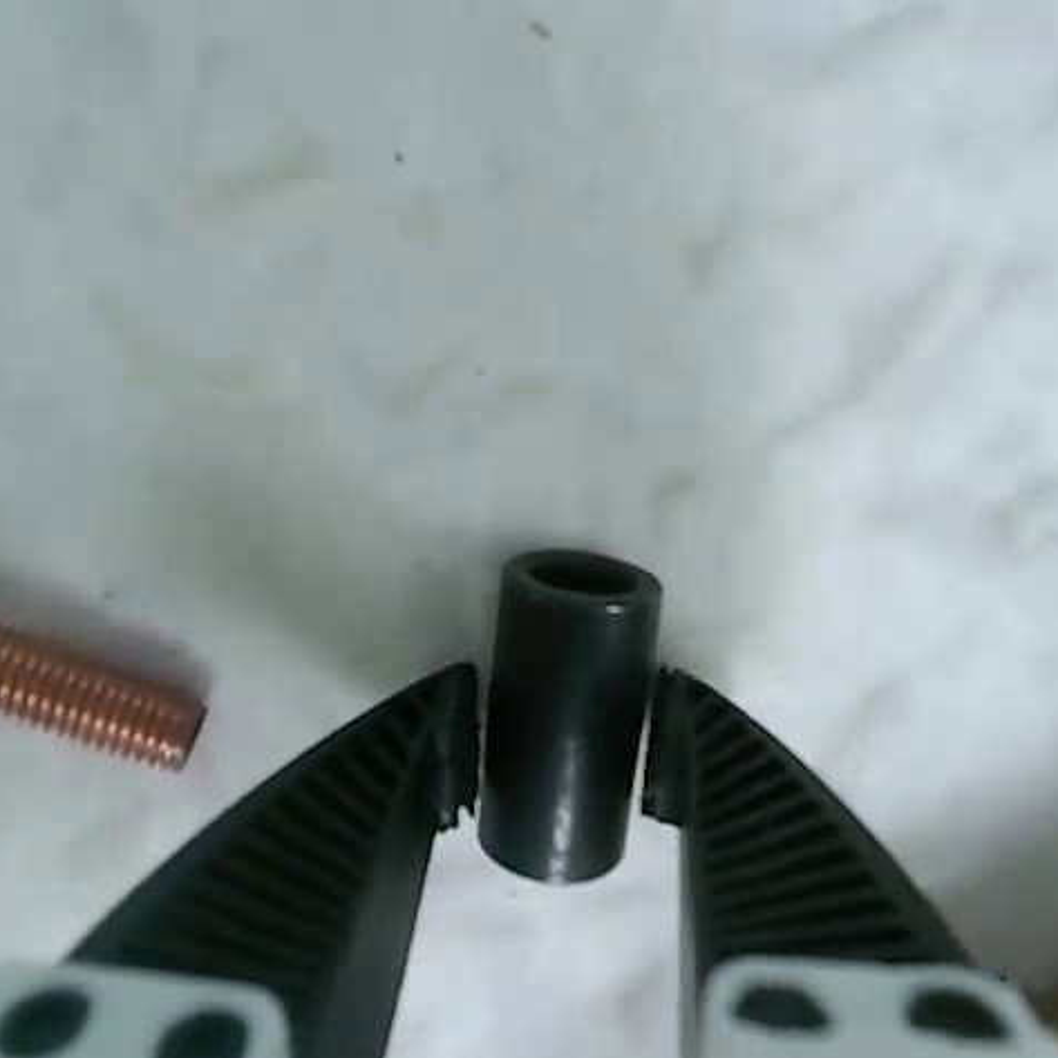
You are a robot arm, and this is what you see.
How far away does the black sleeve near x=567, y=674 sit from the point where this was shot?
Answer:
107 millimeters
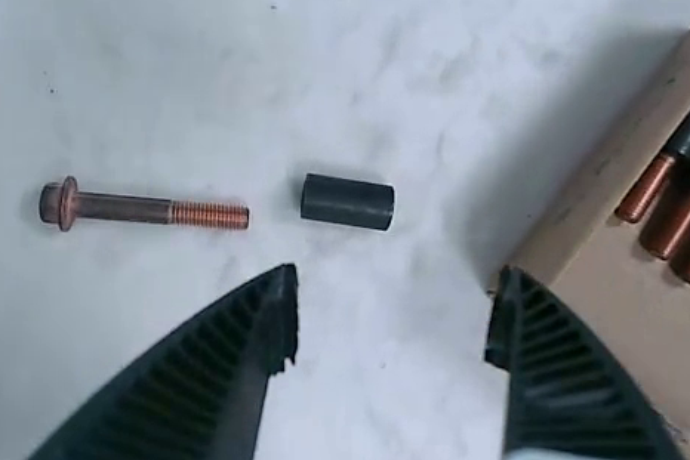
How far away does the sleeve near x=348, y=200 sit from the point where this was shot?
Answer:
249 millimeters
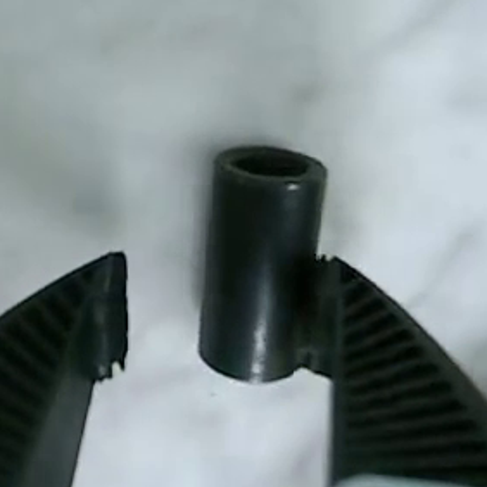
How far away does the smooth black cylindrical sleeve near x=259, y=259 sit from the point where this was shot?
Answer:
114 millimeters
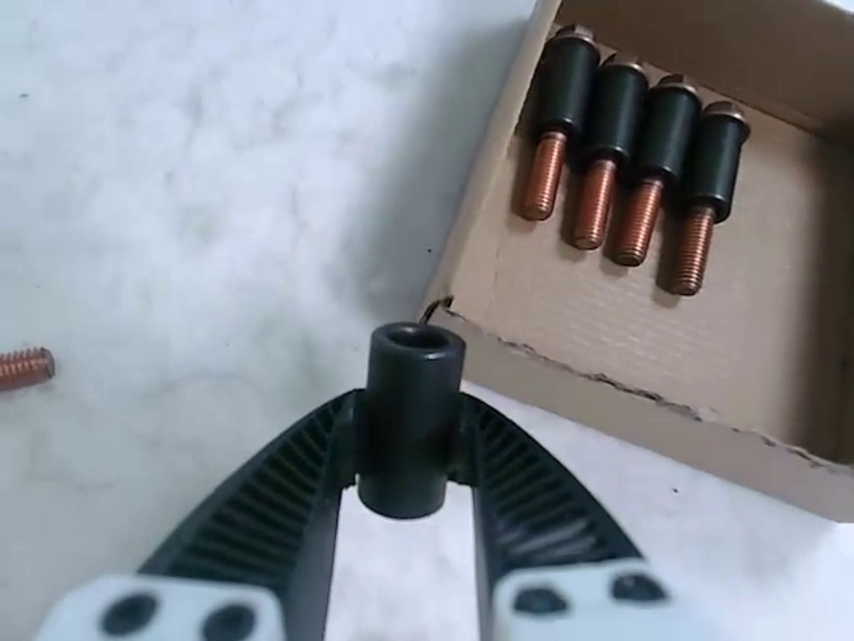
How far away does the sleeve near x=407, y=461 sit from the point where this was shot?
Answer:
123 millimeters
